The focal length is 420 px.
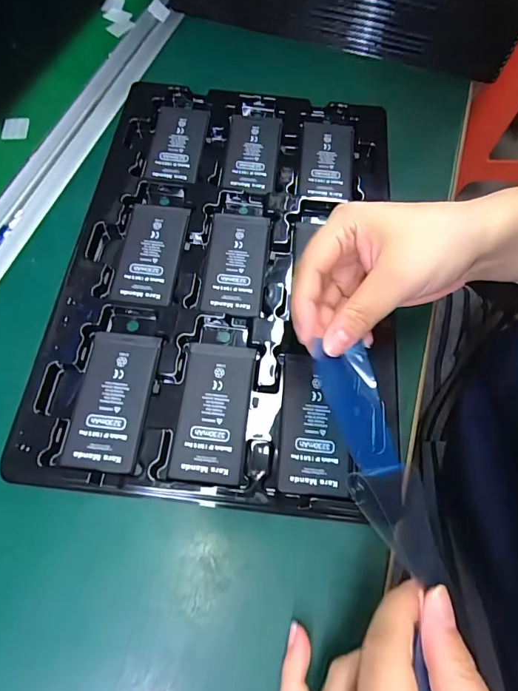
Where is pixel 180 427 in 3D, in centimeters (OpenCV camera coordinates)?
(-4.8, 4.9, 26.0)

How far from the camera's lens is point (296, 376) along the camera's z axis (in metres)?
0.274

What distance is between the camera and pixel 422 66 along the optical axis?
1.286 feet

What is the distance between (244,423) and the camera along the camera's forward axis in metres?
0.262

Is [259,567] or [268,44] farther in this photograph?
[268,44]

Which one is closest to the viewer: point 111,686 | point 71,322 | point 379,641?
point 379,641

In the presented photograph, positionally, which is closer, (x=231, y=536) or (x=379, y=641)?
(x=379, y=641)

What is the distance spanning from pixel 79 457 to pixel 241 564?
11.0cm

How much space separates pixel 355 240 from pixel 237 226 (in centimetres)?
11.2

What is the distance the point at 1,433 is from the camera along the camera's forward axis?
0.254 m

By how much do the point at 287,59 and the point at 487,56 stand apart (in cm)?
19.3

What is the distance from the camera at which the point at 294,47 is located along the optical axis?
1.358 feet

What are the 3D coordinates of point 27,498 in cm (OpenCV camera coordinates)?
(-13.1, 8.6, 24.4)

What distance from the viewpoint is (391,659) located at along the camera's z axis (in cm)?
15.9

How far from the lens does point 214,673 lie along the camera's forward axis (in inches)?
8.65

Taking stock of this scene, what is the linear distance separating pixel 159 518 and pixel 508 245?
260 mm

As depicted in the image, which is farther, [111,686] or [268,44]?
[268,44]

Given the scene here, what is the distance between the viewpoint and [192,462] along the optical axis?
0.251 metres

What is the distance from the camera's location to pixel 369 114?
0.356 metres

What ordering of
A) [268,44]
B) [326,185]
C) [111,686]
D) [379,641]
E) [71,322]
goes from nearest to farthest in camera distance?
1. [379,641]
2. [111,686]
3. [71,322]
4. [326,185]
5. [268,44]

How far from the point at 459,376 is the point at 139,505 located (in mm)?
272

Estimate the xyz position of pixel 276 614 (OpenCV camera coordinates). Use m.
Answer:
(0.009, 0.140, 0.229)

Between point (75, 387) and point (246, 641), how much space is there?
0.171m
